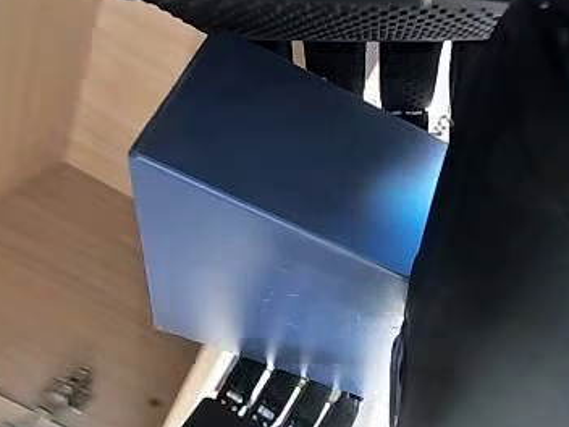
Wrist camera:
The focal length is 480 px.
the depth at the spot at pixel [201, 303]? 0.137 m
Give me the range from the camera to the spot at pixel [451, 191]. 0.062 m
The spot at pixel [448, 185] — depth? 0.063 m
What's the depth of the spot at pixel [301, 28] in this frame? 0.081 m
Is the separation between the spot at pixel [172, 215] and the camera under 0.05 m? no
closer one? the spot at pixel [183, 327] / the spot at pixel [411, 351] the spot at pixel [411, 351]
